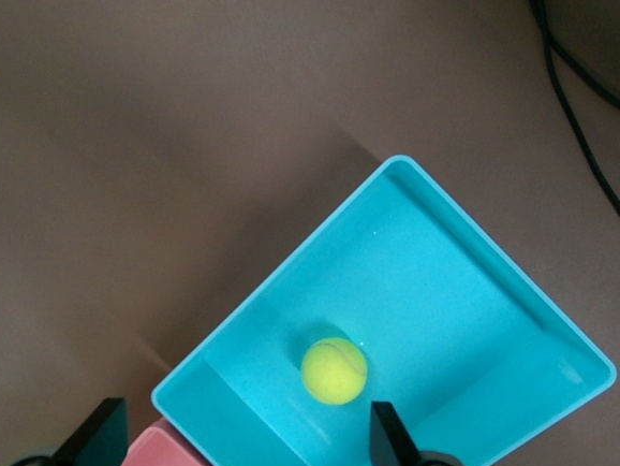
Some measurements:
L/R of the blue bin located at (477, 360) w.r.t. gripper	right
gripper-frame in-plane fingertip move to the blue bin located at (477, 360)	right: 21.8 centimeters, down: 7.4 centimeters
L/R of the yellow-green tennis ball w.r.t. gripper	right
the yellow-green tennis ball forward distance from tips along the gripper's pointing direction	22.6 centimeters
